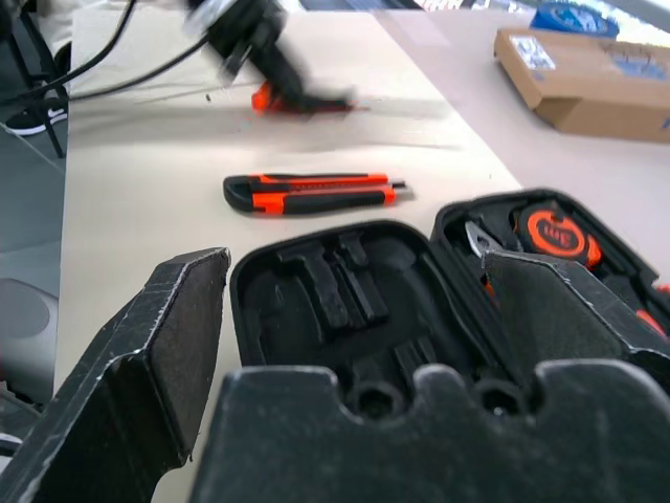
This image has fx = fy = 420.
**What's the overall length of the orange-and-black utility knife near column 273, row 194? (Unit: centimeters)**
14.5

**Where along the depth axis is the tape measure near column 559, row 16, counting from the camera? (Unit: centimeters)**
52.8

**Report the depth value at the orange-and-black utility knife near column 273, row 194. (Unit: centimeters)**
32.3

